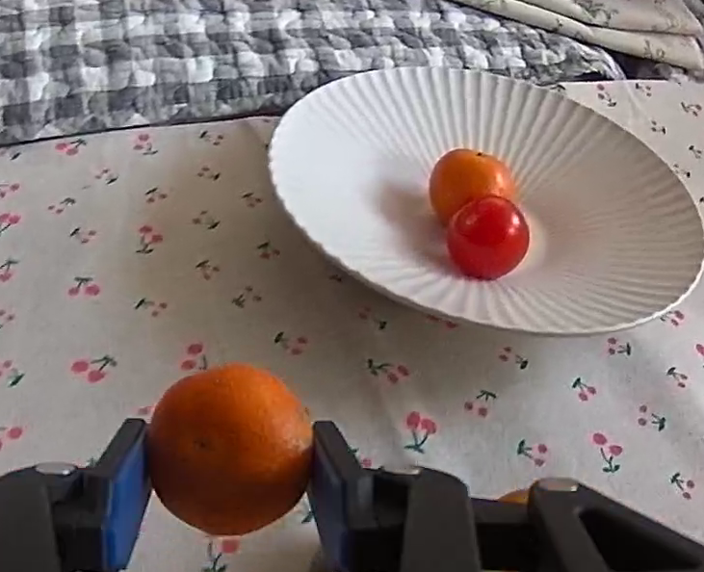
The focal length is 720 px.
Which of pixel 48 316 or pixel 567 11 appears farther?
pixel 567 11

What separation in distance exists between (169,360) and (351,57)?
24.1 cm

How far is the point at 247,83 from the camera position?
1.337 ft

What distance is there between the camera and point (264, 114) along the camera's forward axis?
41.8 centimetres

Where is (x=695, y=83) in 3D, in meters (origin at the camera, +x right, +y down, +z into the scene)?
(0.271, -0.151, 0.494)

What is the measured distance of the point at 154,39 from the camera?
1.303 ft

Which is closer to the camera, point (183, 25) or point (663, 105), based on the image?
point (183, 25)

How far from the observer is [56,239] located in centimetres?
32.1

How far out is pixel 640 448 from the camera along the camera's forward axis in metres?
0.272

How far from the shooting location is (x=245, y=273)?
317 mm

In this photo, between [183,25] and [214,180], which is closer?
[214,180]

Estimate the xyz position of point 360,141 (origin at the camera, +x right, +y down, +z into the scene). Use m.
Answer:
(0.005, -0.075, 0.367)

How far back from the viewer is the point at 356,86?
384mm

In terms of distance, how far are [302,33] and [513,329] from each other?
0.852 ft

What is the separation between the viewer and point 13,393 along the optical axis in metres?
0.255

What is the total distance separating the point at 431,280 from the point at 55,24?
273 millimetres

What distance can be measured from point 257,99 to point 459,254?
169 millimetres

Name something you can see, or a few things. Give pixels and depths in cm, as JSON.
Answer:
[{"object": "plate", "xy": [607, 296], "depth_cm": 29.7}, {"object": "orange", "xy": [231, 447], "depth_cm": 13.2}, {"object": "red tomato", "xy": [488, 238], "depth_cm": 31.0}]
